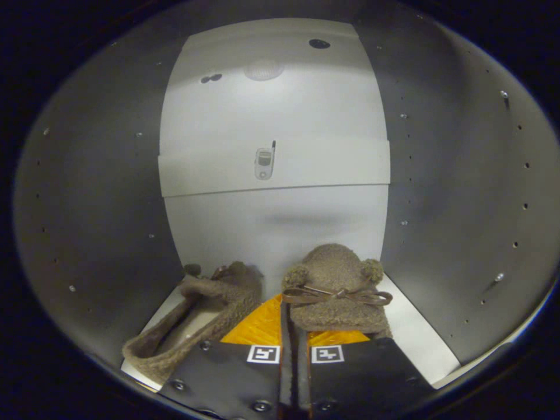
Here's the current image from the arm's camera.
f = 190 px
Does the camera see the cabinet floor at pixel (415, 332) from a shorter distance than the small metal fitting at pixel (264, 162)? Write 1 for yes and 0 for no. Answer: 1
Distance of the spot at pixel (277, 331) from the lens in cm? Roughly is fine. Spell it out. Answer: Eight centimetres
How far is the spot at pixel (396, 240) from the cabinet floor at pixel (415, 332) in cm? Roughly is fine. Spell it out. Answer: Fifteen centimetres
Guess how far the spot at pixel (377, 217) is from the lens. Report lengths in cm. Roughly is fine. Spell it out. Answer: Twenty-six centimetres
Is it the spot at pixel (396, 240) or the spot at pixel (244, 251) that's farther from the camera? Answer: The spot at pixel (244, 251)
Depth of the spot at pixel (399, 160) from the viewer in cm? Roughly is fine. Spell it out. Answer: Twenty-one centimetres
